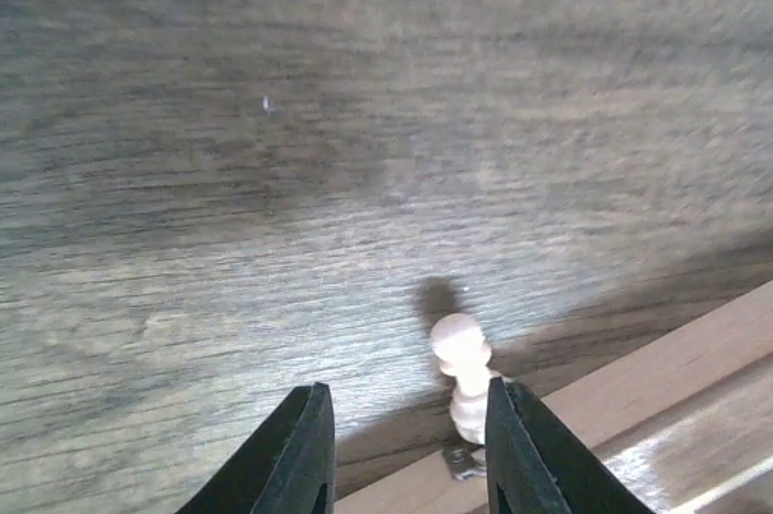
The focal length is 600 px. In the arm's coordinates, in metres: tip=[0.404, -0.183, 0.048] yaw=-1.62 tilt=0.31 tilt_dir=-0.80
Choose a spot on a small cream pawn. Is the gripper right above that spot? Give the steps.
Small cream pawn: at (457, 339)
Going straight down, the gripper lands at: (372, 319)
Error right in the picture ≈ 0.017 m
Error up in the picture ≈ -0.002 m
Picture right, in the arm's axes = (cos(yaw), sin(yaw)) = (cos(-1.62), sin(-1.62)) = (-0.049, -0.999)
Picture up, in the arm's axes = (-sin(yaw), cos(yaw)) = (0.999, -0.049)
Move = error right · picture right + error up · picture up = 0.017 · (-0.049, -0.999) + (-0.002) · (0.999, -0.049) = (-0.003, -0.017) m
New position = tip + move = (0.404, -0.183) + (-0.003, -0.017) = (0.401, -0.200) m
Distance to move = √((-0.003)² + (-0.017)²) = 0.017 m
Lined up (within 0.02 m)? 0.017 < 0.02, so yes
